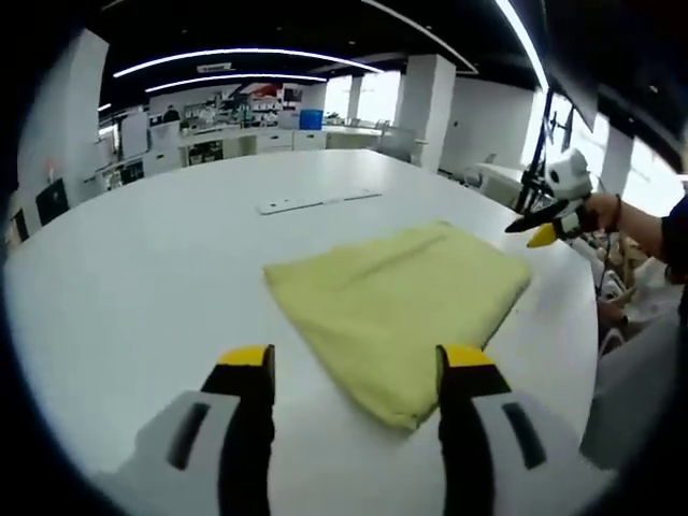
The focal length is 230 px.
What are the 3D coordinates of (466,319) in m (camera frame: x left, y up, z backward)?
(-0.126, -0.074, -0.222)

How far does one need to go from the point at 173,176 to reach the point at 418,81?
4438mm

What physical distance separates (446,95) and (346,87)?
10.076 feet

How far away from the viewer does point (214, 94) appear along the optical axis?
152.89 inches

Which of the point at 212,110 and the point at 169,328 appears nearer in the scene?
the point at 169,328

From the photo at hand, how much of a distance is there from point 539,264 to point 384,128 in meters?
2.852

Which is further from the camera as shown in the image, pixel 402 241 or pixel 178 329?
pixel 402 241

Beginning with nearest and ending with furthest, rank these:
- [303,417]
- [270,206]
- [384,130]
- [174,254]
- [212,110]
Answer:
1. [303,417]
2. [174,254]
3. [270,206]
4. [384,130]
5. [212,110]

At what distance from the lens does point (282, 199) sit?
45.2 cm

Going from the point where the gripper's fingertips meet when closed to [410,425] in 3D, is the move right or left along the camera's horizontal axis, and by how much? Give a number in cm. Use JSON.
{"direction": "right", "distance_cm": 4.5}

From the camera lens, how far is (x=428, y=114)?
3430 mm

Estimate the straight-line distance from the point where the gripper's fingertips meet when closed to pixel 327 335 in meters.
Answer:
0.075

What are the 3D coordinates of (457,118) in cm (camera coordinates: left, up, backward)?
(-224.3, 288.8, -388.0)

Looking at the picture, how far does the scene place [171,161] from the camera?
1.432 meters

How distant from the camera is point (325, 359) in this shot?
174 mm

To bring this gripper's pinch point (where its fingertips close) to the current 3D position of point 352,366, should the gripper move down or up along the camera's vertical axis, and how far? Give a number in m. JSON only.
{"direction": "down", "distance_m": 0.041}

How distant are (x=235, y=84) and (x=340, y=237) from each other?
21.317ft

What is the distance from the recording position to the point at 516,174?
2124 mm

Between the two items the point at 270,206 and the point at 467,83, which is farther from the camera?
the point at 467,83

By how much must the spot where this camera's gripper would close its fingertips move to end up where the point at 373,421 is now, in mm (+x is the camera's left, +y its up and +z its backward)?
(-18, -74, -9)

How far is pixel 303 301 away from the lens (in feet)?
0.742

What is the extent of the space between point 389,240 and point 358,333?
18.9cm

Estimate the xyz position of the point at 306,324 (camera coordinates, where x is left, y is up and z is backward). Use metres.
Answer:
(0.043, -0.067, -0.203)

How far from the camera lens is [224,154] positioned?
369.4 cm

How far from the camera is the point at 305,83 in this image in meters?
5.097

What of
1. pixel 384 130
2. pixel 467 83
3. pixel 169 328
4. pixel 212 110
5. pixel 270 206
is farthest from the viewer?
pixel 212 110

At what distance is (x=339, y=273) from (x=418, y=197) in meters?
0.396
